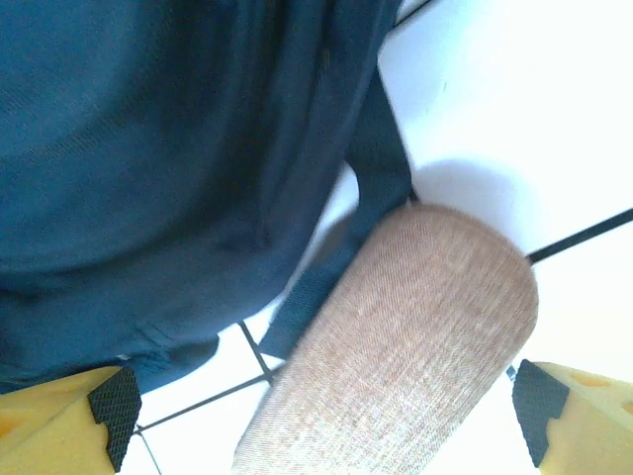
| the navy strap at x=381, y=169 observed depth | 0.15 metres |
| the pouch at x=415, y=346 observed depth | 0.12 metres |
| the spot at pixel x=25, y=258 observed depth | 0.13 metres |
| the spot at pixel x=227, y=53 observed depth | 0.09 metres |
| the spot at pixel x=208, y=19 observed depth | 0.09 metres |
